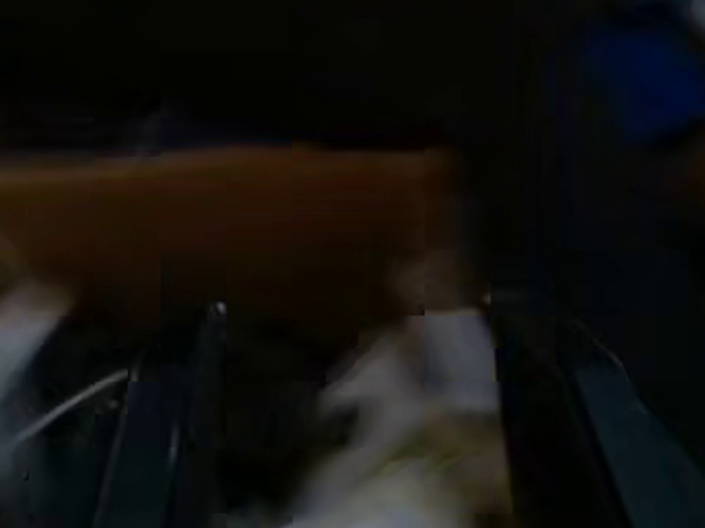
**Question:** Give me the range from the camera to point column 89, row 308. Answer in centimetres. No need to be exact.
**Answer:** 36 centimetres.

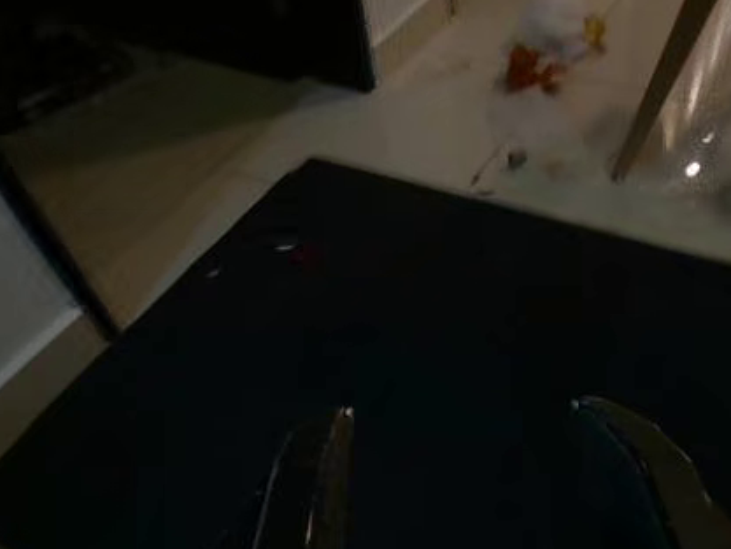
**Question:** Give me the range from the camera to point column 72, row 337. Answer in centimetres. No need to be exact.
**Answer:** 107 centimetres.

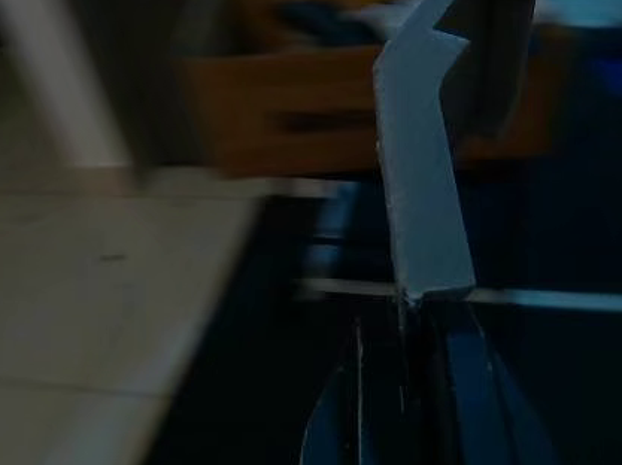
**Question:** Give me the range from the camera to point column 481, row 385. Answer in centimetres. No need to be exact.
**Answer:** 7 centimetres.

